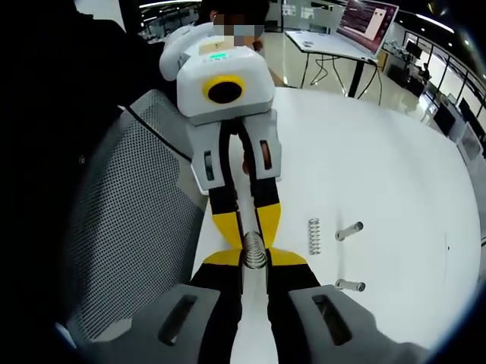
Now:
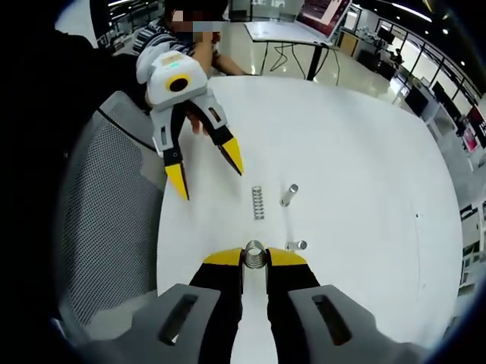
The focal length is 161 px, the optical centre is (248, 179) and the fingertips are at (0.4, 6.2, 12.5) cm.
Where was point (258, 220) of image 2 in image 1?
[314, 255]
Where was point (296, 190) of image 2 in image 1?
[360, 229]
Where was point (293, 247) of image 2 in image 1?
[347, 286]
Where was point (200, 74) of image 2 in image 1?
[265, 79]
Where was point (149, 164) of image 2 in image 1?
[188, 178]
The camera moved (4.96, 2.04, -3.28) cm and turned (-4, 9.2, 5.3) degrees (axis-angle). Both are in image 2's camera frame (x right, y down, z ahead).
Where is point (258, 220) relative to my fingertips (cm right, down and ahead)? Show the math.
Match in image 1: (314, 255)
Lens distortion: too large to triangulate
Depth by eye: about 24.3 cm
Right of the camera = (x - centre x) * depth / focal length = (258 - 248) * 24.3 / 161 = 1.5 cm
Down from the camera = (y - centre y) * depth / focal length = (220 - 179) * 24.3 / 161 = 6.2 cm
From the fingertips = (right, down, depth) - fingertips = (1.5, 6.2, 24.3) - (0.4, 6.2, 12.5) = (1.1, 0.0, 11.8) cm
Between the fingers? no
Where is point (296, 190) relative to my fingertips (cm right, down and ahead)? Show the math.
Match in image 1: (360, 229)
Lens distortion: too large to triangulate
Depth by eye: about 20.4 cm
Right of the camera = (x - centre x) * depth / focal length = (296 - 248) * 20.4 / 161 = 6.1 cm
Down from the camera = (y - centre y) * depth / focal length = (190 - 179) * 20.4 / 161 = 1.4 cm
From the fingertips = (right, down, depth) - fingertips = (6.1, 1.4, 20.4) - (0.4, 6.2, 12.5) = (5.7, -4.8, 7.9) cm
Between the fingers? no
